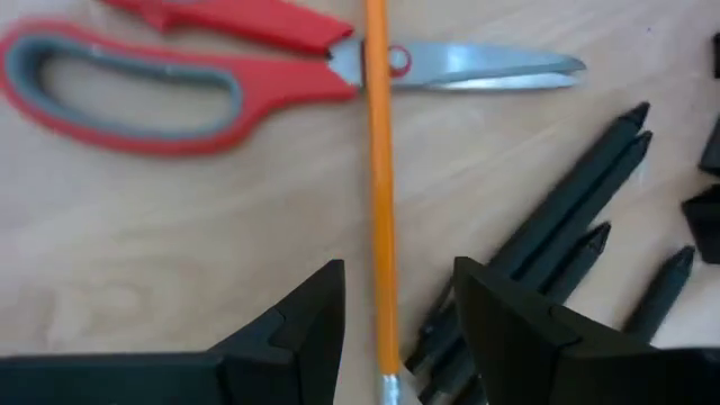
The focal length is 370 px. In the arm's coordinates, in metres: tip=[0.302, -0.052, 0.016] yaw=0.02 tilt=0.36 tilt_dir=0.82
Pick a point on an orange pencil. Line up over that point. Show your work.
Orange pencil: pixel (380, 201)
Going straight down, the gripper lands at: (378, 255)
Gap right in the picture: about 0.000 m
Gap up in the picture: about 0.019 m
Picture right, in the arm's axes = (cos(yaw), sin(yaw)) = (cos(0.02), sin(0.02)) = (1.000, 0.020)
Picture up, in the arm's axes = (-sin(yaw), cos(yaw)) = (-0.020, 1.000)
Move = gap right * picture right + gap up * picture up = 0.000 * (1.000, 0.020) + 0.019 * (-0.020, 1.000) = (0.000, 0.019) m
New position = tip + move = (0.302, -0.052) + (0.000, 0.019) = (0.302, -0.033) m
Distance to move = sqrt(0.000^2 + 0.019^2) = 0.019 m
Lined up before the move (within 0.02 m)? 0.019 < 0.02, so yes
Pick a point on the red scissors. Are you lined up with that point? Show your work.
Red scissors: pixel (214, 71)
Going straight down, the gripper lands at: (378, 255)
Gap right in the picture: about -0.053 m
Gap up in the picture: about 0.061 m
Picture right, in the arm's axes = (cos(yaw), sin(yaw)) = (cos(0.02), sin(0.02)) = (1.000, 0.020)
Picture up, in the arm's axes = (-sin(yaw), cos(yaw)) = (-0.020, 1.000)
Move = gap right * picture right + gap up * picture up = -0.053 * (1.000, 0.020) + 0.061 * (-0.020, 1.000) = (-0.054, 0.060) m
New position = tip + move = (0.302, -0.052) + (-0.054, 0.060) = (0.248, 0.008) m
Distance to move = sqrt((-0.054)^2 + 0.060^2) = 0.081 m
Lined up (within 0.02 m)? 0.081 >= 0.02, so no
